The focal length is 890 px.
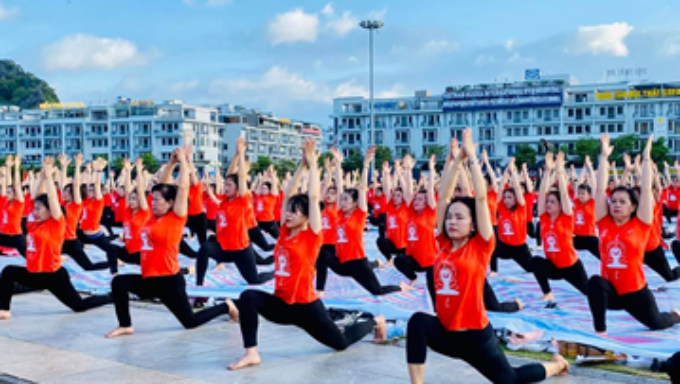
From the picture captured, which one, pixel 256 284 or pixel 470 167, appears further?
pixel 256 284

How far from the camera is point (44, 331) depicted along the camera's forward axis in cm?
980

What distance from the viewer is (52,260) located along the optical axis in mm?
10254

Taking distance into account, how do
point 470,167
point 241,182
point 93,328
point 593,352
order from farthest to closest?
point 241,182 > point 93,328 > point 593,352 > point 470,167

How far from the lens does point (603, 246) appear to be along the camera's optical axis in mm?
8373

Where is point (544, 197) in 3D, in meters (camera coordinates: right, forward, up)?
(2.54, 10.90, -0.07)

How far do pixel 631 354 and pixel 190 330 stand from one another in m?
4.56

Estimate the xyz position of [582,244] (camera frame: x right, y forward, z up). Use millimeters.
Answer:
(3523, 12739, -775)

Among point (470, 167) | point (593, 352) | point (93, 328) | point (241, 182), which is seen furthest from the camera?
point (241, 182)

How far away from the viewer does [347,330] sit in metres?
8.13

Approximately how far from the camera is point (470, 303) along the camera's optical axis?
6181 mm

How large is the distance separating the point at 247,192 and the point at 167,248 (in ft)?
11.0

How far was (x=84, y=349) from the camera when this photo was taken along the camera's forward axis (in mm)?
8777

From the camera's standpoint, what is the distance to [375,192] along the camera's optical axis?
77.9 ft

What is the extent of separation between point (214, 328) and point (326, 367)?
2433 millimetres

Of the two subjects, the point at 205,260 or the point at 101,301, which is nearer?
the point at 101,301

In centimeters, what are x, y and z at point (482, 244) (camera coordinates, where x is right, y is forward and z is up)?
(101, 630, -38)

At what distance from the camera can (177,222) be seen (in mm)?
9038

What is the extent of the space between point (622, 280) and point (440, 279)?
9.19 ft

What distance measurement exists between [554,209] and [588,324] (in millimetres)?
1804

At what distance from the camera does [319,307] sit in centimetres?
774

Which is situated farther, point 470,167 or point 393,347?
point 393,347

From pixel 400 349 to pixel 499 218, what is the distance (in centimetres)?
479
